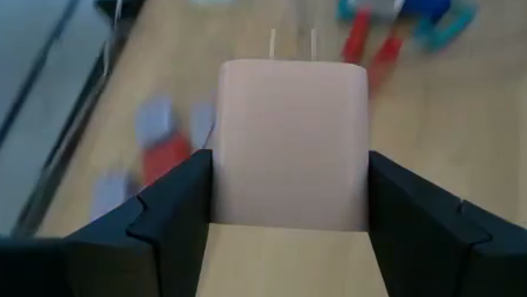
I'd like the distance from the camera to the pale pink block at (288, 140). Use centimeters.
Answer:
9.9
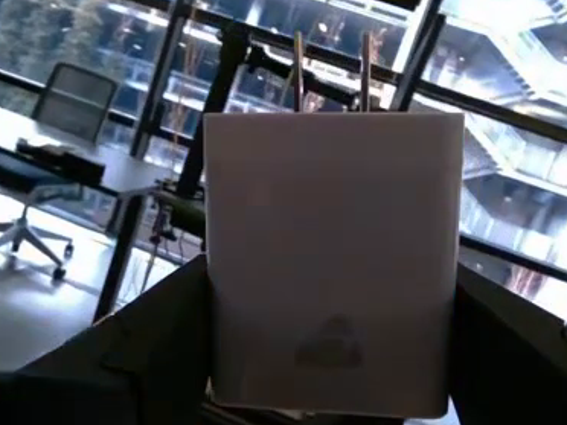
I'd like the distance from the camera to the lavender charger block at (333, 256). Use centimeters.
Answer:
8.8
